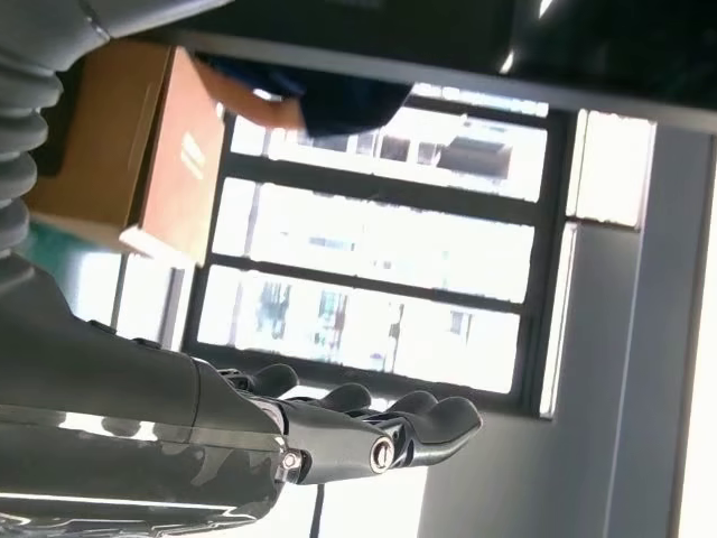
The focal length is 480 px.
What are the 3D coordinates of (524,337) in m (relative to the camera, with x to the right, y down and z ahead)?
(0.728, 0.303, 2.117)

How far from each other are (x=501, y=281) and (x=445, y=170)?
568 mm

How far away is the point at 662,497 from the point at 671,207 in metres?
1.166

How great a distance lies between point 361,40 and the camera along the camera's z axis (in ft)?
1.484

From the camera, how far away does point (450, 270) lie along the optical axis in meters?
2.177

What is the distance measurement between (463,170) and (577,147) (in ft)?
1.714

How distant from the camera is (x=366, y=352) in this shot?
214.1 cm

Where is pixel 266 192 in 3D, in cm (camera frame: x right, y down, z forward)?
(-43.0, -35.6, 224.3)

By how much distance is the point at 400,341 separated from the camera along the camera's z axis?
2.143 m

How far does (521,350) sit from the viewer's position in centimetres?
211.1

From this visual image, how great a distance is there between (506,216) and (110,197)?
197.7 cm

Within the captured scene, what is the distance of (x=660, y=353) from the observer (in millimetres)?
1953

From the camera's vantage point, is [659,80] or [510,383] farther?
[510,383]

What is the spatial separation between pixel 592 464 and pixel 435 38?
1.997 m

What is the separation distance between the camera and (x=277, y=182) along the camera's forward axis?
2247 millimetres

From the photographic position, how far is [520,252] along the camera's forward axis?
2.175 m

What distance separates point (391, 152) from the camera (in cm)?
226.0

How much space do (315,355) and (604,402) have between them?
1.224m

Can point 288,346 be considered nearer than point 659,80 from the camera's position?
No

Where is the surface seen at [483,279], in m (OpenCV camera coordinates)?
(0.558, 0.049, 2.167)

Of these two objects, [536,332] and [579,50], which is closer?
[579,50]
